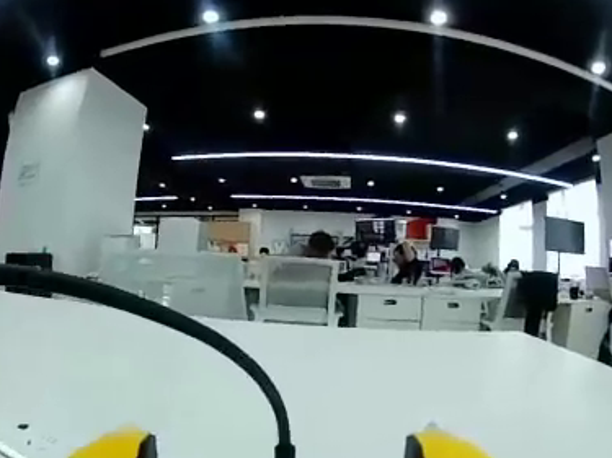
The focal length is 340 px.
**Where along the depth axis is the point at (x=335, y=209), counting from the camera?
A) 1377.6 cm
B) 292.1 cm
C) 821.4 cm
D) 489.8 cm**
D) 489.8 cm

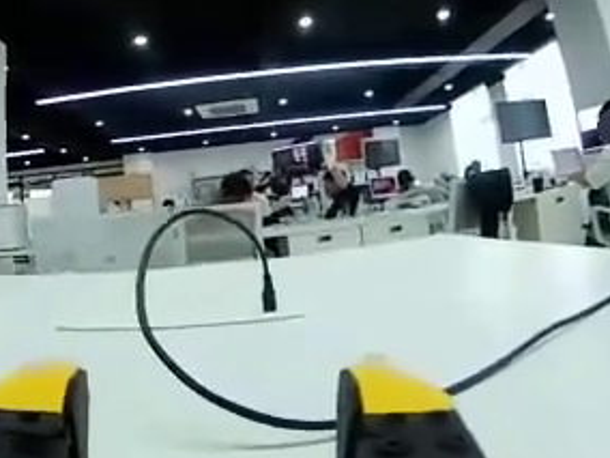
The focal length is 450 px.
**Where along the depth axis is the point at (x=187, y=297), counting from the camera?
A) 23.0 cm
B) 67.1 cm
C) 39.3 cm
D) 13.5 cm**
B) 67.1 cm

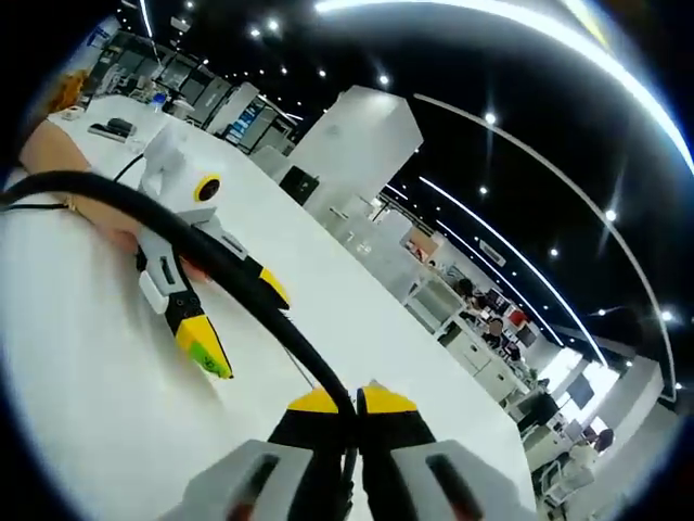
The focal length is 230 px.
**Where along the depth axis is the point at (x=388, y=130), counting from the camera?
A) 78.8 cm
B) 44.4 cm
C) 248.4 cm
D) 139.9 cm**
C) 248.4 cm

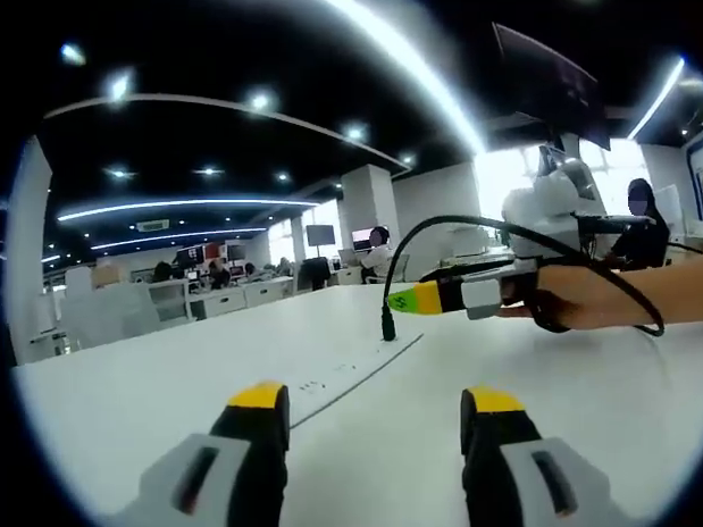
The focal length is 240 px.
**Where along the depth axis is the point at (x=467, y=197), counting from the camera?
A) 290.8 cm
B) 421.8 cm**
B) 421.8 cm

